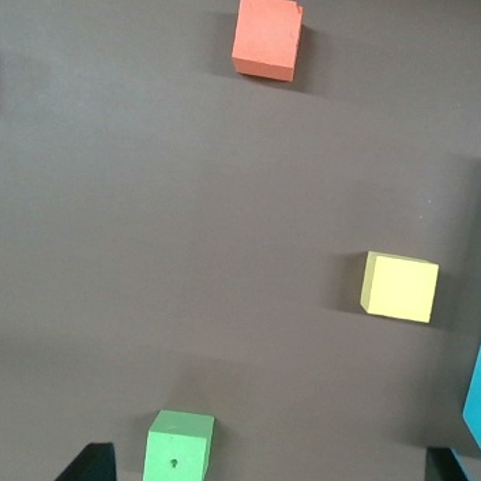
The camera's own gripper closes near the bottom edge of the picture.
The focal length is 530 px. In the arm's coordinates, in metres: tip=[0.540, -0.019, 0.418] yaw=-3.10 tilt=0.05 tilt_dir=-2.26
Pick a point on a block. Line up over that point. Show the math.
Block: at (269, 22)
Spot straight below the gripper: (283, 291)
Error right in the picture: about -0.007 m
Error up in the picture: about 0.265 m
Picture right, in the arm's axes = (cos(yaw), sin(yaw)) = (cos(-3.10), sin(-3.10)) = (-0.999, -0.042)
Picture up, in the arm's axes = (-sin(yaw), cos(yaw)) = (0.042, -0.999)
Move = error right * picture right + error up * picture up = -0.007 * (-0.999, -0.042) + 0.265 * (0.042, -0.999) = (0.018, -0.264) m
Target = tip + move = (0.540, -0.019) + (0.018, -0.264) = (0.558, -0.283) m
Distance to move = sqrt(0.018^2 + (-0.264)^2) = 0.265 m
Lined up to begin with (within 0.02 m)? 0.265 >= 0.02, so no
